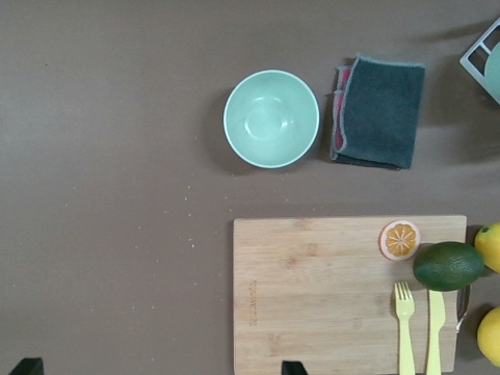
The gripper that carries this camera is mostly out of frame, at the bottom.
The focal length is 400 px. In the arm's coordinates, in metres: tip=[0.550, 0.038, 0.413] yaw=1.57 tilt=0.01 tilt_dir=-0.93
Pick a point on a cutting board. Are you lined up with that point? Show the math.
Cutting board: pixel (313, 278)
Spot straight below the gripper: (184, 230)
Offset right in the image ≈ 0.183 m
Offset up in the image ≈ -0.070 m
Image right, in the arm's axes = (cos(yaw), sin(yaw)) = (cos(1.57), sin(1.57)) = (0.001, 1.000)
Image up, in the arm's axes = (-sin(yaw), cos(yaw)) = (-1.000, 0.001)
Move = offset right × image right + offset up × image up = 0.183 × (0.001, 1.000) + (-0.070) × (-1.000, 0.001) = (0.070, 0.183) m
Goal = tip + move = (0.550, 0.038) + (0.070, 0.183) = (0.620, 0.221) m
Length of the move = √(0.070² + 0.183²) = 0.196 m
Lined up (within 0.02 m)? 0.196 ≥ 0.02, so no
